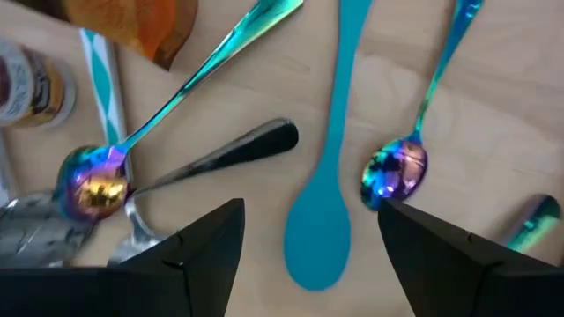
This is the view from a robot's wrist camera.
### Checking: how far is the black-handled utensil @ column 221, row 158 from my camera right now? Roughly is fine.
Close to 152 mm.

### What's the camera depth reading for the teal spoon @ column 339, row 132? Roughly is fine.
Roughly 154 mm.

### Is pixel column 555, row 253 or pixel column 428, row 226 the nearer one?
Pixel column 428, row 226 is in front.

### Estimate the distance from the camera to pixel column 155, row 78. Roughly is fine.
Depth: 149 mm.

### Say the depth of pixel column 539, row 273. Roughly is fine.
I'd estimate 48 mm.

### Need depth of pixel column 265, row 143 from the camera. Roughly is fine.
Estimated at 152 mm.

### depth from camera for pixel column 439, row 70
Roughly is fine.
Maybe 152 mm.

### For this image, determine the depth of pixel column 451, row 125. Roughly is fine.
Its depth is about 155 mm.

